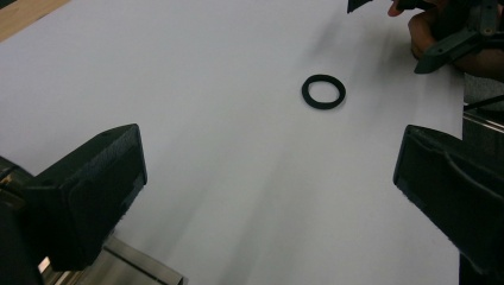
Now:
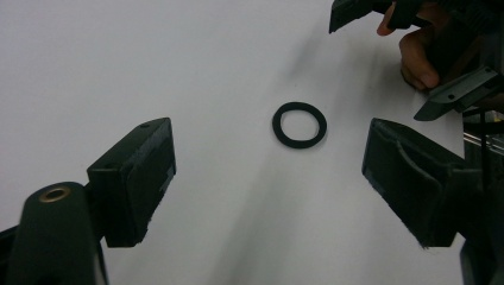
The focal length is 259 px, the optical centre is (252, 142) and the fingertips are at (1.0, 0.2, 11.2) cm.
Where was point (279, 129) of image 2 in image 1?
[307, 94]
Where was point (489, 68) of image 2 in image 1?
[471, 29]
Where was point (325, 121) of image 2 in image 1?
[344, 89]
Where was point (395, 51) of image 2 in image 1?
[405, 32]
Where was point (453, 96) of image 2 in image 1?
[442, 50]
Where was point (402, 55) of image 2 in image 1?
[411, 34]
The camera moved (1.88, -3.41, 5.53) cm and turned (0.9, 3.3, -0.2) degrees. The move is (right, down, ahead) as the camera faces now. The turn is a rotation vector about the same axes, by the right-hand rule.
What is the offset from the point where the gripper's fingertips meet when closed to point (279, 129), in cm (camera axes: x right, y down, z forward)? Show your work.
Match in image 1: (307, 94)
Lens distortion: small
With the camera's turn undone = (307, 94) rotated by (-0.9, -3.3, 0.2) degrees = (292, 99)
Shift in y = 99 − 129 = -30 px
Pixels from centre = 99 − 142 = -43 px
Depth = (focal length × move down − pixels from centre × move ahead) / shift = (259 × (-3.41) − (-43) × 5.53) / (-30) = (-883.19 − (-237.79)) / (-30) = -645.4 / (-30) = 21.5 cm
Right of the camera = (x − centre x) × depth / focal length = (279 − 252) × 21.5 / 259 = 2.2 cm
Down from the camera = (y − centre y) × depth / focal length = (129 − 142) × 21.5 / 259 = -1.1 cm
Offset = (right, down, depth) − fingertips = (2.2, -1.1, 21.5) − (1.0, 0.2, 11.2) = (1.2, -1.3, 10.3) cm
Between the fingers? no
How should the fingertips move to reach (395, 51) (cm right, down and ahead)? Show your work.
Match in image 1: (405, 32)
Lens distortion: small, but the point shifts too little to triangulate reliably
Estimated depth ≈ 28.8 cm
Right of the camera ≈ 16.1 cm
Down from the camera ≈ -10.3 cm
Offset = (right, down, depth) − fingertips = (16.1, -10.3, 28.8) − (1.0, 0.2, 11.2) = (15.1, -10.5, 17.6) cm
Between the fingers? no
